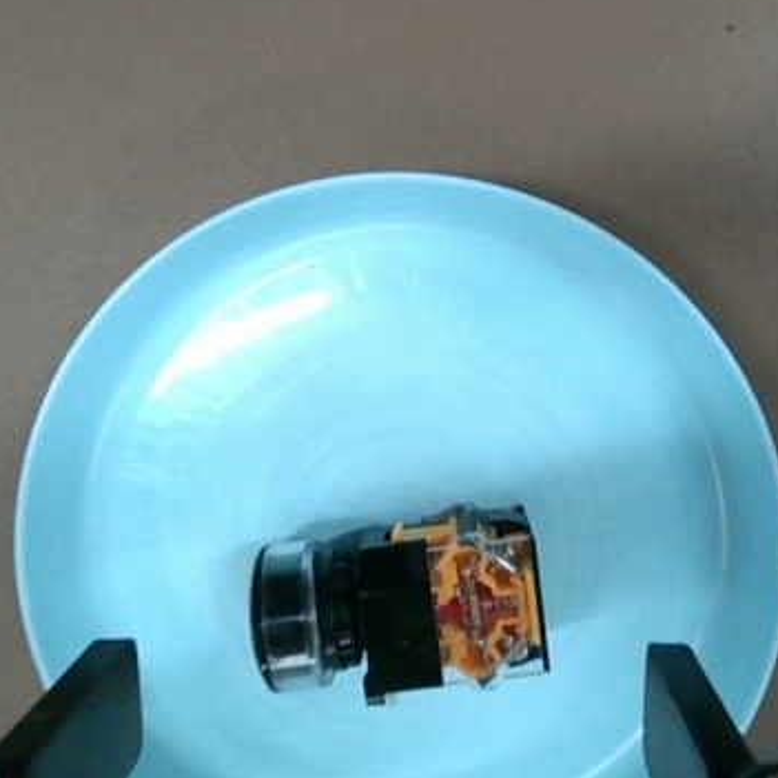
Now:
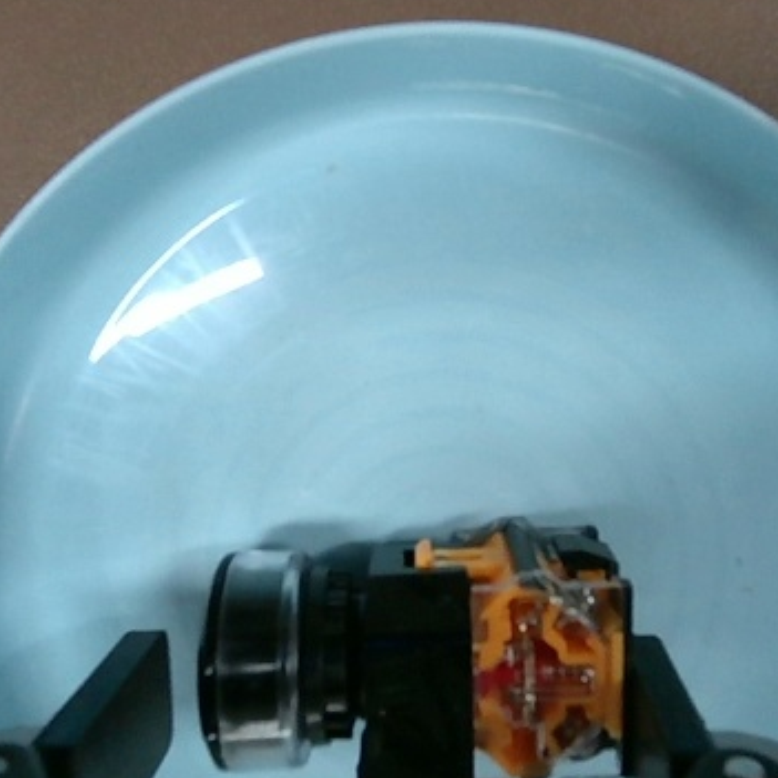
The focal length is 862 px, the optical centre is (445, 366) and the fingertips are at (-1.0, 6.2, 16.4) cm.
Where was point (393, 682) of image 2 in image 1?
[381, 619]
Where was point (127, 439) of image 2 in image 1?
[174, 457]
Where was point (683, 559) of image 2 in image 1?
[573, 531]
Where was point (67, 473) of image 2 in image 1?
[133, 482]
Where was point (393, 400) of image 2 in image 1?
[362, 423]
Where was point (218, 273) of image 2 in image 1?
[235, 339]
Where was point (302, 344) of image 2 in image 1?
[296, 386]
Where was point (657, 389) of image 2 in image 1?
[547, 411]
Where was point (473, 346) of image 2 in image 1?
[417, 384]
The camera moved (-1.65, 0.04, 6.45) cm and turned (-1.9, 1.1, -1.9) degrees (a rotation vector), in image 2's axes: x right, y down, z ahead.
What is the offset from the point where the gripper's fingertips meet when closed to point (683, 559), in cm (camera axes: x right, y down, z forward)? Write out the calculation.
Same point in image 1: (573, 531)
Lens distortion: small
Corrected for the turn = (573, 531) rotated by (1.9, -1.1, 1.9) degrees = (550, 505)
Shift in x = 550 − 683 = -133 px
Pixels from centre = 550 − 445 = 105 px
Depth = (focal length × move right − pixels from centre × move ahead) ÷ shift = (862 × (-1.65) − 105 × 6.45) ÷ (-133) = (-1422.3 − 677.25) ÷ (-133) = -2099.55 ÷ (-133) = 15.8 cm
Right of the camera = (x − centre x) × depth ÷ focal length = (683 − 445) × 15.8 ÷ 862 = 4.4 cm
Down from the camera = (y − centre y) × depth ÷ focal length = (559 − 366) × 15.8 ÷ 862 = 3.5 cm
Offset = (right, down, depth) − fingertips = (4.4, 3.5, 15.8) − (-1.0, 6.2, 16.4) = (5.4, -2.7, -0.6) cm
Between the fingers? no
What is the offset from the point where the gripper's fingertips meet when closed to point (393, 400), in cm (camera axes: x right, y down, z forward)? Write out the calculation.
Same point in image 1: (362, 423)
Lens distortion: small
Corrected for the turn = (362, 423) rotated by (1.9, -1.1, 1.9) degrees = (344, 391)
Shift in x = 344 − 393 = -49 px
Pixels from centre = 344 − 445 = -101 px
Depth = (focal length × move right − pixels from centre × move ahead) ÷ shift = (862 × (-1.65) − (-101) × 6.45) ÷ (-49) = (-1422.3 − (-651.45)) ÷ (-49) = -770.85 ÷ (-49) = 15.7 cm
Right of the camera = (x − centre x) × depth ÷ focal length = (393 − 445) × 15.7 ÷ 862 = -0.9 cm
Down from the camera = (y − centre y) × depth ÷ focal length = (400 − 366) × 15.7 ÷ 862 = 0.6 cm
Offset = (right, down, depth) − fingertips = (-0.9, 0.6, 15.7) − (-1.0, 6.2, 16.4) = (0.1, -5.6, -0.7) cm
Between the fingers? no
